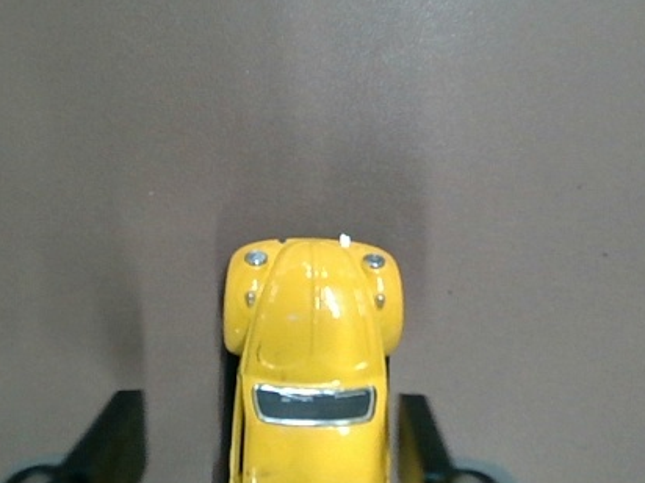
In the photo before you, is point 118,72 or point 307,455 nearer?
point 307,455

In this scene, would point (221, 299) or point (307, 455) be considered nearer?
point (307, 455)

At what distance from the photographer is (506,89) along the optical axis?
172mm

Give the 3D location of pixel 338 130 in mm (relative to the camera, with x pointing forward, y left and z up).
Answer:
(170, -5, 31)

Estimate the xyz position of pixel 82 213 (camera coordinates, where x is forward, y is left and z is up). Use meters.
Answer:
(0.166, 0.067, 0.008)

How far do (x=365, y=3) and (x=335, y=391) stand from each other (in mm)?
105

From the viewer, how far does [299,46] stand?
166 mm

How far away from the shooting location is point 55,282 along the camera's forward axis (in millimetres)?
168

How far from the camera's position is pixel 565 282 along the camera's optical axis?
0.588ft

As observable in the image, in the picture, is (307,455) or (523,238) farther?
(523,238)

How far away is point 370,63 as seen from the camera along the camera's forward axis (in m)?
0.168

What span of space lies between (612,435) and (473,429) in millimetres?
43

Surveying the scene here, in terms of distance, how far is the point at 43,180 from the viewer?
164mm

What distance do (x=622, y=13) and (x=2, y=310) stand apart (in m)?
0.196

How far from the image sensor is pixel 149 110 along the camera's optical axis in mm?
165

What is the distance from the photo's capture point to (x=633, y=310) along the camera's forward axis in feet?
0.596

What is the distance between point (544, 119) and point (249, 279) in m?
0.097

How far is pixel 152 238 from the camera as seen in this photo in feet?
0.553

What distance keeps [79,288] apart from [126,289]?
0.013 metres

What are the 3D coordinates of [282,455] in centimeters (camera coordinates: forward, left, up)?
(14.0, 0.9, -4.8)

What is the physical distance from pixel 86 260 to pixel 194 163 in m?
0.040
